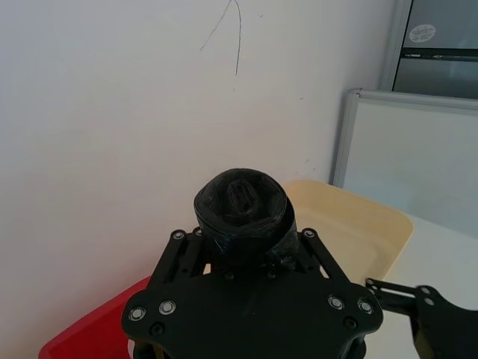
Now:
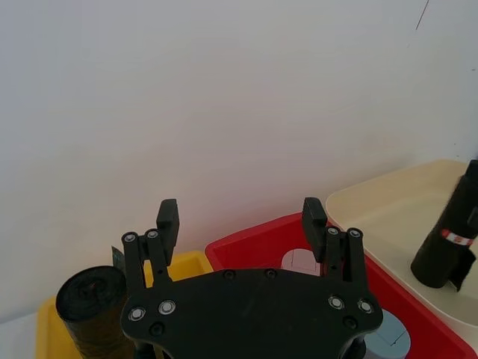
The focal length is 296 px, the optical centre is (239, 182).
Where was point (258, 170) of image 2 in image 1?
[103, 238]
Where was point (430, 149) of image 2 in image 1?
[287, 171]
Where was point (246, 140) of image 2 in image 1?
[76, 212]
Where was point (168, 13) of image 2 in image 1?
out of view
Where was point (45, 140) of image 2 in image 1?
out of view
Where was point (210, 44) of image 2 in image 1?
out of view
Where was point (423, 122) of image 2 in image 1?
[272, 150]
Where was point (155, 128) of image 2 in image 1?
out of view
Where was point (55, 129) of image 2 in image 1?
out of view
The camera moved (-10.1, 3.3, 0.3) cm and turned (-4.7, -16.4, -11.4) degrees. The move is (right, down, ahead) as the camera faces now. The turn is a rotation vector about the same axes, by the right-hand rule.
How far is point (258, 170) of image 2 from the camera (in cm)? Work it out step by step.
In image 1: (103, 238)
Lens distortion: small
Corrected for the turn = (103, 238) rotated by (4.7, 16.4, 11.4) degrees = (191, 192)
Parallax in x = 191 - 258 = -67 px
Pixels from centre = 191 - 239 = -48 px
Depth = (focal length · move right - pixels from centre · move ahead) / parallax = (296 · (-10.1) - (-48) · 0.3) / (-67) = (-2989.6 - (-14.4)) / (-67) = -2975.2 / (-67) = 44.4 cm
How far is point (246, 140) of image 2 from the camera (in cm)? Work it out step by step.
In image 1: (76, 212)
Lens distortion: small
Corrected for the turn = (76, 212) rotated by (4.7, 16.4, 11.4) degrees = (173, 164)
Parallax in x = 173 - 246 = -73 px
Pixels from centre = 173 - 239 = -66 px
Depth = (focal length · move right - pixels from centre · move ahead) / parallax = (296 · (-10.1) - (-66) · 0.3) / (-73) = (-2989.6 - (-19.8)) / (-73) = -2969.8 / (-73) = 40.7 cm
